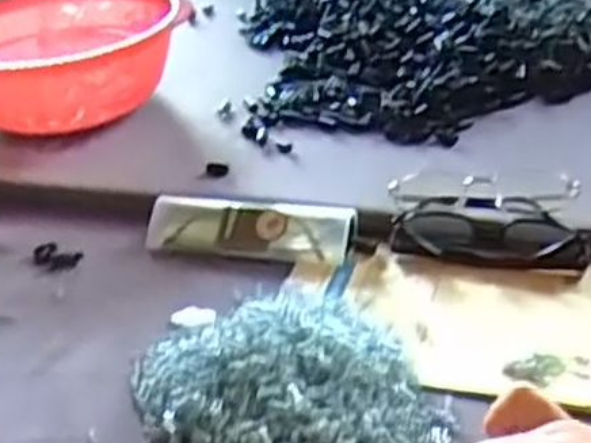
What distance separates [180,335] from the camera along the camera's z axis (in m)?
0.581

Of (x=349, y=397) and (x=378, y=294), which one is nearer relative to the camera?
(x=349, y=397)

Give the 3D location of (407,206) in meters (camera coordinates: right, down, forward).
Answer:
(0.084, -0.011, 0.681)

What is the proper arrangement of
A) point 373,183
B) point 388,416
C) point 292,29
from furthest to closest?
point 292,29, point 373,183, point 388,416

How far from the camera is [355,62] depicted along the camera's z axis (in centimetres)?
88.2

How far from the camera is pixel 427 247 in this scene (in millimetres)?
635

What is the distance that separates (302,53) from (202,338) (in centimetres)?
44.7

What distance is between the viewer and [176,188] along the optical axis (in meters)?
0.734

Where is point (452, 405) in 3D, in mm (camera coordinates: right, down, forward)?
(90, 106, 519)

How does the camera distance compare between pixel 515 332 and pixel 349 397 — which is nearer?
pixel 349 397

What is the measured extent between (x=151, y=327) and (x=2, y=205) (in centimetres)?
23.3

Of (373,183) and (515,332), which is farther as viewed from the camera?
(373,183)

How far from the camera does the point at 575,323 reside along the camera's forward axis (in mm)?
568

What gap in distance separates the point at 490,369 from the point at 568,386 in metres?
0.045

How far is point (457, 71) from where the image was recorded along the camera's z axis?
81.9 centimetres

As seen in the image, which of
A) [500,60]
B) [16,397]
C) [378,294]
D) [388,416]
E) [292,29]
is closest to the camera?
[388,416]

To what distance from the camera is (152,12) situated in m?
0.897

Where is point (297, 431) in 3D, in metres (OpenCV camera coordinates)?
(0.001, 0.113, 0.488)

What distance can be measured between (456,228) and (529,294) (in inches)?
2.77

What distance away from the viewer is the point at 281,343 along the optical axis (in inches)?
20.75

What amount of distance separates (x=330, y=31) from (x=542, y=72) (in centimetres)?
22.2

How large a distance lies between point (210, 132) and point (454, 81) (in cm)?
22.4

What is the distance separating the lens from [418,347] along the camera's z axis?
1.848 feet
